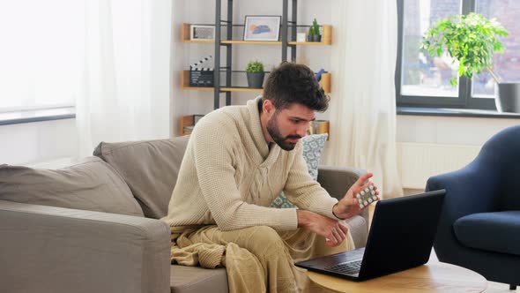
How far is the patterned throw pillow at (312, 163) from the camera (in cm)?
351.8
